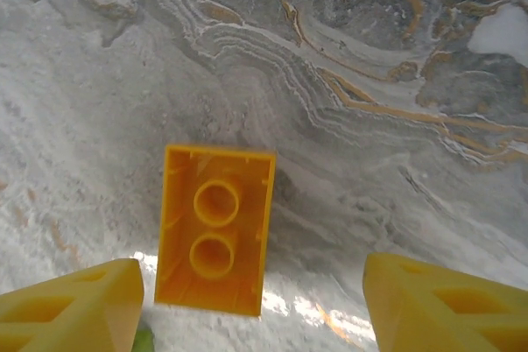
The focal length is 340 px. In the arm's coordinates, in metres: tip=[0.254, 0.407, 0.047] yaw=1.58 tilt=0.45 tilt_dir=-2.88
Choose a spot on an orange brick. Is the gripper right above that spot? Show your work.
Orange brick: at (216, 242)
Going straight down, the gripper lands at: (257, 257)
Error right in the image: about -0.013 m
Error up in the image: about 0.004 m
Image right, in the arm's axes = (cos(yaw), sin(yaw)) = (cos(1.58), sin(1.58)) = (-0.009, 1.000)
Image up, in the arm's axes = (-sin(yaw), cos(yaw)) = (-1.000, -0.009)
Move = error right * image right + error up * image up = -0.013 * (-0.009, 1.000) + 0.004 * (-1.000, -0.009) = (-0.004, -0.013) m
New position = tip + move = (0.254, 0.407) + (-0.004, -0.013) = (0.250, 0.394) m
Length of the move = sqrt((-0.004)^2 + (-0.013)^2) = 0.014 m
Lined up (within 0.02 m)? 0.014 < 0.02, so yes
